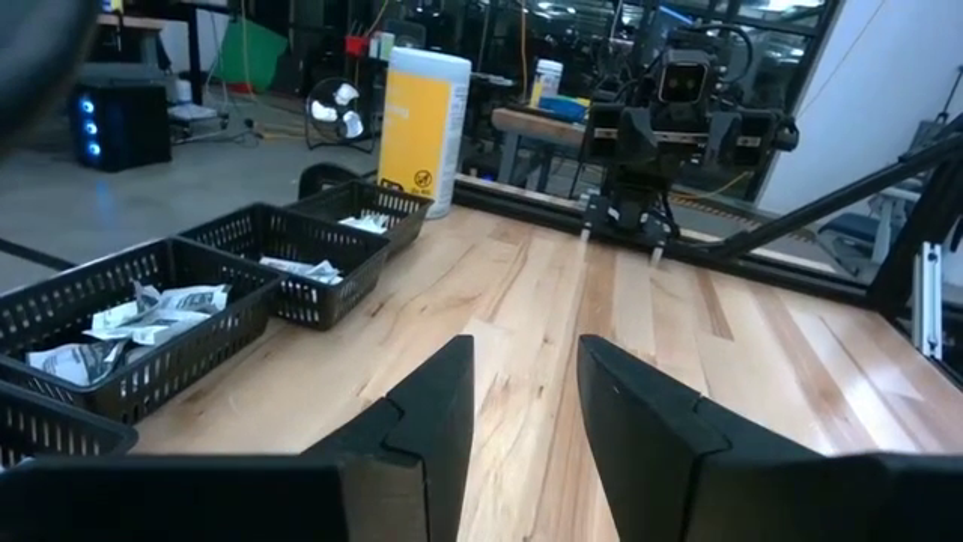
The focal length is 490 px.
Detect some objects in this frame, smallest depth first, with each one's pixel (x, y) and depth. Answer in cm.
- black plastic basket: [32, 425], 23.1 cm
- white plastic packet: [82, 365], 30.1 cm
- black plastic basket: [51, 312], 31.6 cm
- white plastic packet: [119, 315], 33.4 cm
- white plastic packet: [211, 300], 36.7 cm
- white plastic packet: [325, 273], 45.4 cm
- wooden workbench: [825, 377], 48.1 cm
- black plastic basket: [256, 231], 48.6 cm
- white plastic packet: [372, 223], 55.3 cm
- black plastic basket: [405, 213], 61.0 cm
- yellow and white canister: [426, 92], 61.7 cm
- yellow and white canister: [548, 74], 210.0 cm
- black computer tower: [113, 127], 278.9 cm
- wooden workbench: [154, 24], 307.0 cm
- black fan: [331, 110], 394.6 cm
- red container: [355, 45], 404.8 cm
- green fabric: [265, 45], 478.9 cm

